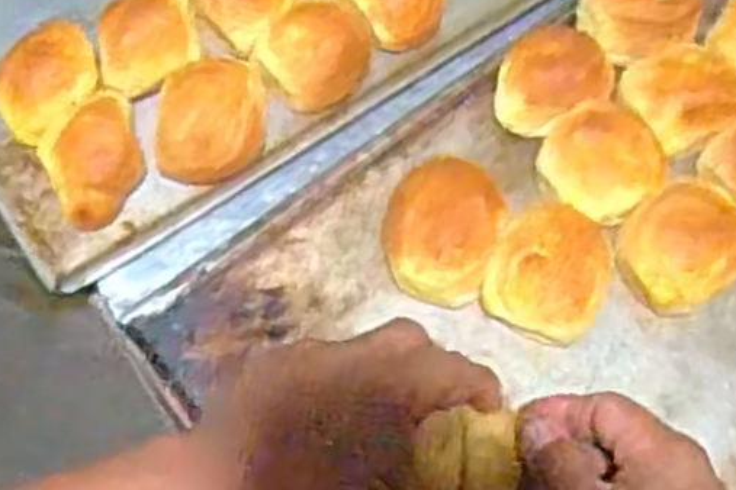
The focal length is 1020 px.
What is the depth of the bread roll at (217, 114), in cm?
57.1
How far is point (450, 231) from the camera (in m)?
0.53
